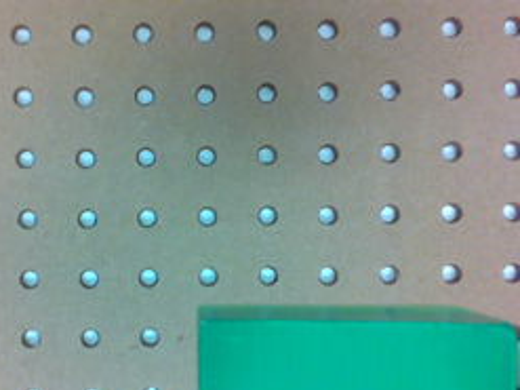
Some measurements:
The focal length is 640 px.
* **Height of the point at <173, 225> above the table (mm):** 0
